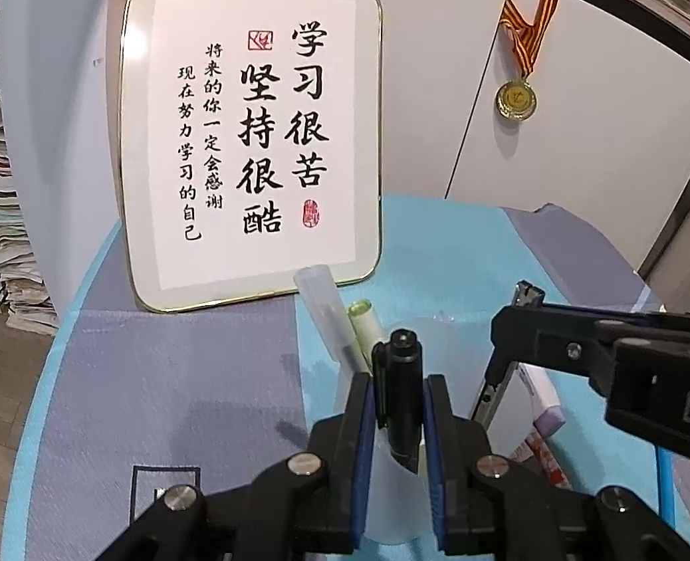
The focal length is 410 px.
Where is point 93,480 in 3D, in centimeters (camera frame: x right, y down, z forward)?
(-14.2, 10.6, 17.2)

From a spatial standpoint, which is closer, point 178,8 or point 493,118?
point 178,8

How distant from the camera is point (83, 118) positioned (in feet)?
1.554

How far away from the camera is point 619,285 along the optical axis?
382 millimetres

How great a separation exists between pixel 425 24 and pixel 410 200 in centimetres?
26.7

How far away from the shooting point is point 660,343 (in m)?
0.061

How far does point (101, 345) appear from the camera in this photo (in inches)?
9.43

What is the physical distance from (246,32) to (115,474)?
0.284 metres

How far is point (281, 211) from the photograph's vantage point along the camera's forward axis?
0.936ft

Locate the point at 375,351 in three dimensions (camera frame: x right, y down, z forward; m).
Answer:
(0.008, 0.020, 0.115)

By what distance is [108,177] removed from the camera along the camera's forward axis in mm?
539

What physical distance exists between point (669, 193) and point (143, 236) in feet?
3.020

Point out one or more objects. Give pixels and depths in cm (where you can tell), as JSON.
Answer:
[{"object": "black marker", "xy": [401, 381], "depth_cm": 10.7}, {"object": "translucent cup", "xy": [394, 504]}, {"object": "blue-and-grey table", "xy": [189, 381], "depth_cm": 23.4}]

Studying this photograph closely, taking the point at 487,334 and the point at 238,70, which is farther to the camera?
the point at 487,334

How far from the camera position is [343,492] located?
0.073 m

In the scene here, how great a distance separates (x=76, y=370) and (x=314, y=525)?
0.755 feet

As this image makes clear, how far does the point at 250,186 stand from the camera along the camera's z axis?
10.72 inches

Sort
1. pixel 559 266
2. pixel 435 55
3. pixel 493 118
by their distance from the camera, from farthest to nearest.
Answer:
pixel 493 118, pixel 435 55, pixel 559 266
